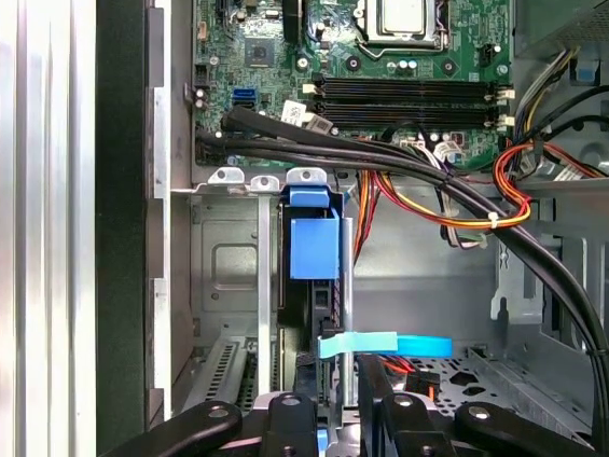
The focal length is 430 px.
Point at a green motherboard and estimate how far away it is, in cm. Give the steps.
Position in the image: (243, 52)
Edge pixels: (195, 36), (510, 36)
Apparent size = 510 - 195 = 315 px
True size: about 24.5 cm
Distance = focal length * true size / apparent size = 430 * 24.5 / 315 = 33.4 cm
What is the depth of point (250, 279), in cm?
33.5
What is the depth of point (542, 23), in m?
0.306
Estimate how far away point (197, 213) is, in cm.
33.0
